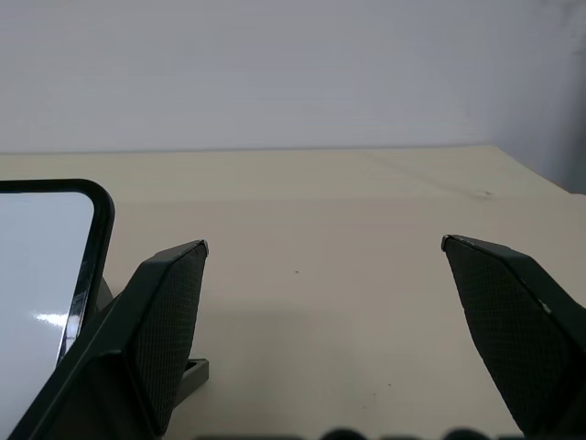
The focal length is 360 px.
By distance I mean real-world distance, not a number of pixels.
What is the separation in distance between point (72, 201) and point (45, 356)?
54 millimetres

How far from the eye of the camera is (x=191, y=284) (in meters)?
0.090

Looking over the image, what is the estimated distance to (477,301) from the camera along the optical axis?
0.086 metres

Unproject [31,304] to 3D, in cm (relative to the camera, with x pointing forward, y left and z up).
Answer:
(11.4, 8.2, -2.7)

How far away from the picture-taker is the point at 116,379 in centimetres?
6.0

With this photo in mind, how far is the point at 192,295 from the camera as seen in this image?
3.55 inches

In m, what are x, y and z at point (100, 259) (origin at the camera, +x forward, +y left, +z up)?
(0.122, 0.064, -0.014)

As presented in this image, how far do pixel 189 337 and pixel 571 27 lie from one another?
668 mm

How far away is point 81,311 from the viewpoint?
0.112 meters

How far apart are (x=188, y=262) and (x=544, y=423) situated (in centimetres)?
7.8

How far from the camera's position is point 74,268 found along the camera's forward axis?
0.119 m

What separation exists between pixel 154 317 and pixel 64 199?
89 mm

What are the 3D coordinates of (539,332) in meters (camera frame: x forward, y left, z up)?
(0.066, -0.046, -0.021)

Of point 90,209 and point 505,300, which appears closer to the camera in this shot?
point 505,300

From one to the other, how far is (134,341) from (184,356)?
0.025m

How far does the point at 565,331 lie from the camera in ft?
0.198

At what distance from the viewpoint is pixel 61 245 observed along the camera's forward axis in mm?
123

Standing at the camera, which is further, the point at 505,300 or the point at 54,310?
the point at 54,310

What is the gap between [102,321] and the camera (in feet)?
0.209

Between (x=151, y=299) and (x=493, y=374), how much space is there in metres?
0.074
